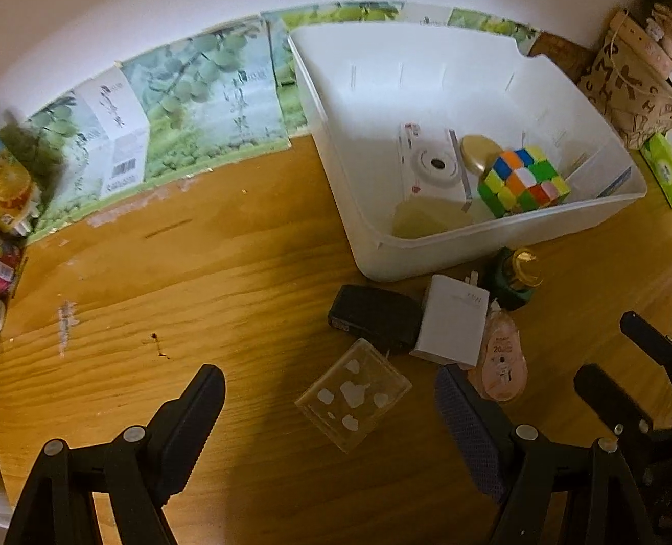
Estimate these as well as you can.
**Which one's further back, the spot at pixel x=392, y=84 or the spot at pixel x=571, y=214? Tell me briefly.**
Farther: the spot at pixel x=392, y=84

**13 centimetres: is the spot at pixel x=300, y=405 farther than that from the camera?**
Yes.

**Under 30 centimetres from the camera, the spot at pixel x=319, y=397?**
Yes.

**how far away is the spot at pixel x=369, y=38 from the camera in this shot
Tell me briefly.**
Depth: 25.3 centimetres.

